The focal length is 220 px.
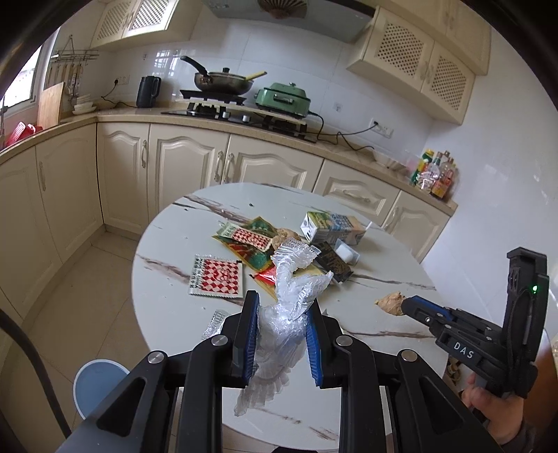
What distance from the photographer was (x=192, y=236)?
0.940 feet

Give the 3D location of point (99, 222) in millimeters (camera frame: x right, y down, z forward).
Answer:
(-1173, -73, 1047)

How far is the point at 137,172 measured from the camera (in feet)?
3.262

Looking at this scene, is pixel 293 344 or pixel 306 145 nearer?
pixel 293 344

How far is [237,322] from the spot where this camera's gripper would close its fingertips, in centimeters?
4.5

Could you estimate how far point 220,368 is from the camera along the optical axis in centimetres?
6.5

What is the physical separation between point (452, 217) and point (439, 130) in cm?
66.7

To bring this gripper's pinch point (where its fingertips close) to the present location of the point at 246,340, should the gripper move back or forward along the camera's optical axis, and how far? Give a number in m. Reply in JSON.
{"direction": "back", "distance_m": 0.053}

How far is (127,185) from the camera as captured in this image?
1031 mm

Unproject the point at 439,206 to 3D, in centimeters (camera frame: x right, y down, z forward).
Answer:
(98.7, -17.0, 106.4)

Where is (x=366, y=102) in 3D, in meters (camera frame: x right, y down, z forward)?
(0.605, -0.926, 1.235)

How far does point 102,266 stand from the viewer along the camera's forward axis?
0.895 metres

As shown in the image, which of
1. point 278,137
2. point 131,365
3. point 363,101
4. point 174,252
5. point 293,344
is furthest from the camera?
point 363,101

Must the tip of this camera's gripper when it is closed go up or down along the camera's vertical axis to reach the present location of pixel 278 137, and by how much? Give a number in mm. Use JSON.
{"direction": "up", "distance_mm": 475}

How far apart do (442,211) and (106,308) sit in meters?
1.952

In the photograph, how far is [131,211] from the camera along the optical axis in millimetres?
1126

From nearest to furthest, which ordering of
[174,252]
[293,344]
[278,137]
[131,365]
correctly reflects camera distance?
[293,344], [174,252], [131,365], [278,137]

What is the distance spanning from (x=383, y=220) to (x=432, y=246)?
50.0 cm

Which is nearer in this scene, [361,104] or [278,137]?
[278,137]

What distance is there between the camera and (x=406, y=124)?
129.0cm

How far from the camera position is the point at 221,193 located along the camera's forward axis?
414 mm

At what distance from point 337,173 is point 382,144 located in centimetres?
70.9

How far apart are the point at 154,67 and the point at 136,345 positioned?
5.812 ft

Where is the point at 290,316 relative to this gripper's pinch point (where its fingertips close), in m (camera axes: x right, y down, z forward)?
(0.006, 0.007, -0.026)

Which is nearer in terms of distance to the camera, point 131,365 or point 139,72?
point 131,365

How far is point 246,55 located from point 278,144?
2.631 ft

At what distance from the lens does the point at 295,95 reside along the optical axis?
2.980 ft
